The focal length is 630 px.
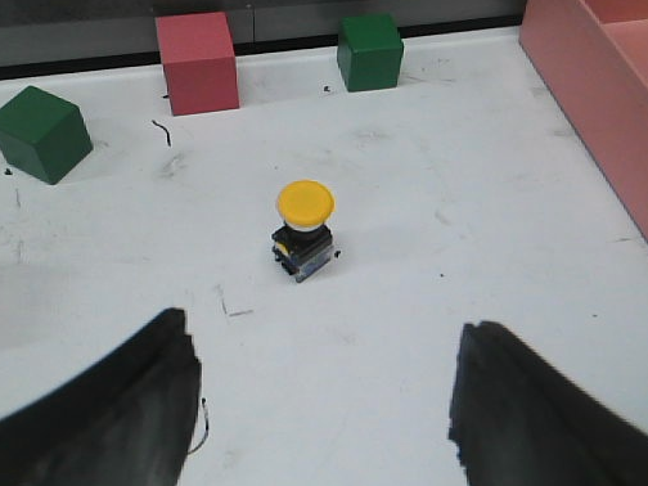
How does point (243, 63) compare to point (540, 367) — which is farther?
point (243, 63)

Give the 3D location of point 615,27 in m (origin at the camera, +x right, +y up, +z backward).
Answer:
(0.305, 0.226, -0.649)

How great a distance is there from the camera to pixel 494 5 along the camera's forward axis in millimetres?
620

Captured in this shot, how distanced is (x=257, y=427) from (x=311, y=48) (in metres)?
0.375

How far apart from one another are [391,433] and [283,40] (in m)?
0.382

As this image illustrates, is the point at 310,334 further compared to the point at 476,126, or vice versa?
the point at 476,126

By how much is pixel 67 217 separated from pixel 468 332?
17.25 inches

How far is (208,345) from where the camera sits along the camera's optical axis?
0.434 metres

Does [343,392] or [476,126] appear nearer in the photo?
[343,392]

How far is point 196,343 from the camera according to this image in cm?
43.4

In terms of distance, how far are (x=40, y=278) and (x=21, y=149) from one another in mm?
101

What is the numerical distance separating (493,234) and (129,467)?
0.442m

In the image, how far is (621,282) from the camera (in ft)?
1.570

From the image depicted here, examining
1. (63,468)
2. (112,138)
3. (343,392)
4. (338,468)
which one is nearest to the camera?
(63,468)

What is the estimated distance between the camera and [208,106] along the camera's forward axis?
1.809 feet

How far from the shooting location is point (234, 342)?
0.436 metres

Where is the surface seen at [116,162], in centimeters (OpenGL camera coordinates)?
(-17.0, 6.6, -52.0)

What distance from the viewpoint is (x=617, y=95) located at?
0.491m

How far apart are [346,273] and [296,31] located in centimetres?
26.0

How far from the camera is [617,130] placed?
50.2 centimetres

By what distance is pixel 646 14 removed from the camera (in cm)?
65.4

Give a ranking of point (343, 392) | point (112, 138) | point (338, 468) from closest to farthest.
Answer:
point (338, 468), point (343, 392), point (112, 138)

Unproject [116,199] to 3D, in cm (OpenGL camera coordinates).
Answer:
(-16.2, 3.4, -49.9)
